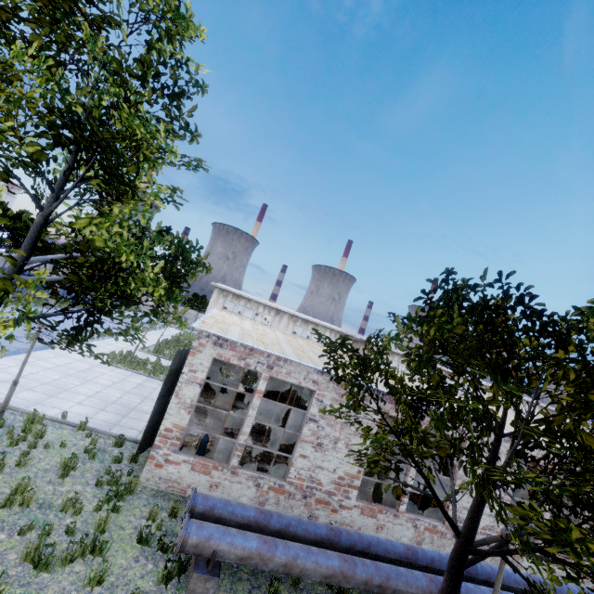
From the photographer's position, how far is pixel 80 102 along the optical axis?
4.80 m

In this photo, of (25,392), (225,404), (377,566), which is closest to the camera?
(377,566)

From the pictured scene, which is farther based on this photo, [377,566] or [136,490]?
[136,490]

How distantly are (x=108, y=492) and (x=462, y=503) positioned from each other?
470 inches

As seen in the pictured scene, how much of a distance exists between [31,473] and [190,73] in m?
10.7

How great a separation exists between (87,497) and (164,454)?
2.02m

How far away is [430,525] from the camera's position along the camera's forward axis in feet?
35.4

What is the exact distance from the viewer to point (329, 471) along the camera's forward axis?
10203mm

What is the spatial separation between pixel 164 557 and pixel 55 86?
9.62m

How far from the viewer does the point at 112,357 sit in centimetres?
1958

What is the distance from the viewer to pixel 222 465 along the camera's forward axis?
960cm

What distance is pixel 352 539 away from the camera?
7.95m

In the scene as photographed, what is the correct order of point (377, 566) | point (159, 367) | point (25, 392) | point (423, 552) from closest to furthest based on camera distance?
point (377, 566) → point (423, 552) → point (25, 392) → point (159, 367)

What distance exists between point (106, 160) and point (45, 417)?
1057 cm

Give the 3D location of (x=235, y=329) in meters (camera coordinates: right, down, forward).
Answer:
(-2.43, 1.26, 11.70)

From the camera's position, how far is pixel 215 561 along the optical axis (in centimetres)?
664

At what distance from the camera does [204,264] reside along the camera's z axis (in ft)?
25.6

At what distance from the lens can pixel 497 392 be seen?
4.39 meters

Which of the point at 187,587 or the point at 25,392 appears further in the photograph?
the point at 25,392

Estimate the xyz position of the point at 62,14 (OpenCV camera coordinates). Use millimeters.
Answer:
(-4127, -4977, 5230)

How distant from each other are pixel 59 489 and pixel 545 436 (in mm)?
10815

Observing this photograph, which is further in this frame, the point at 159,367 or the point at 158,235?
the point at 159,367

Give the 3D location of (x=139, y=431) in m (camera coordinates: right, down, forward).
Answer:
(-6.50, 5.54, 12.27)
